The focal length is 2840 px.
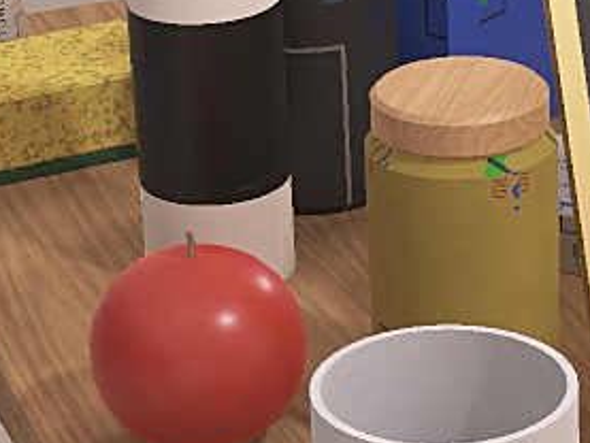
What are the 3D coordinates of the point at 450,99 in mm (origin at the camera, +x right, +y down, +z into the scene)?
(52, -41, 953)

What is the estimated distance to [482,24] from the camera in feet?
3.967

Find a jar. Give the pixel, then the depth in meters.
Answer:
(463, 199), 0.945 meters

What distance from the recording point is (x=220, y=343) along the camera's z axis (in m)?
0.964

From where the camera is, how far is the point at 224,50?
107.7 centimetres

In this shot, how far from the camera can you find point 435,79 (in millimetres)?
970

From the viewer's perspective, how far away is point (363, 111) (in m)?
1.168

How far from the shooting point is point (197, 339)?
96.3cm

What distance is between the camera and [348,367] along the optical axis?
843 mm

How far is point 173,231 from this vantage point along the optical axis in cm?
111.2
